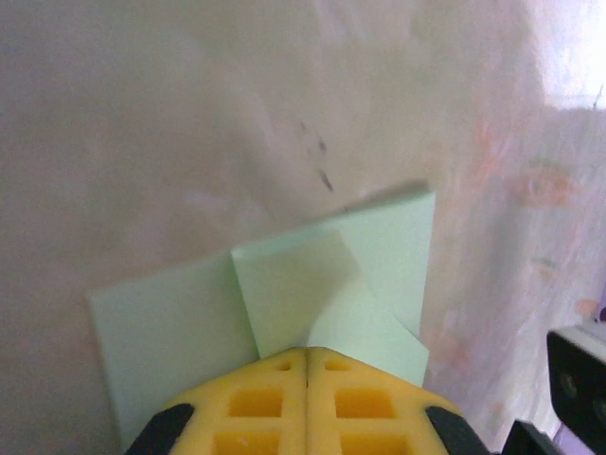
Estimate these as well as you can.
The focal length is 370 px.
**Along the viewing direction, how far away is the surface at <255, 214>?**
2.9 in

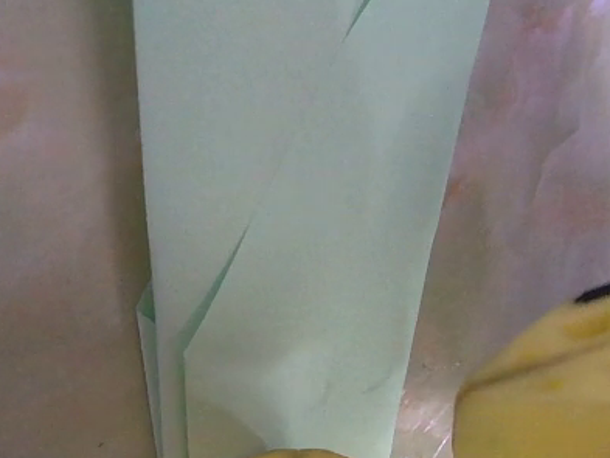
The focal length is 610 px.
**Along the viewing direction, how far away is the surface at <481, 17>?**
4.6 in

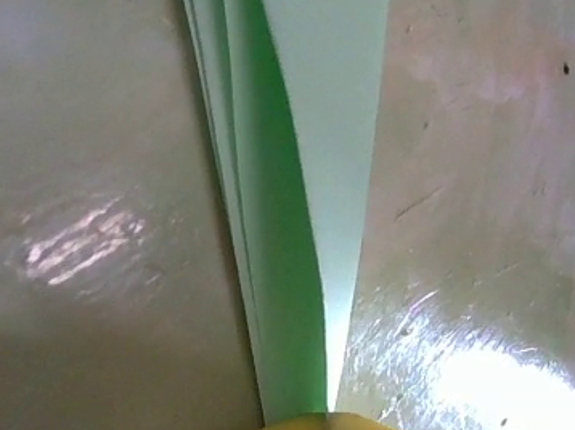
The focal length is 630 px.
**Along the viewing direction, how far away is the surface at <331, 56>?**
3.4 in

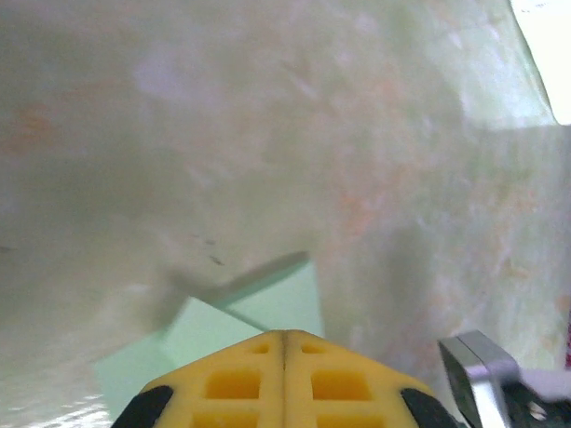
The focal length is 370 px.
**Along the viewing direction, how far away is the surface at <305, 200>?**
6.7 in

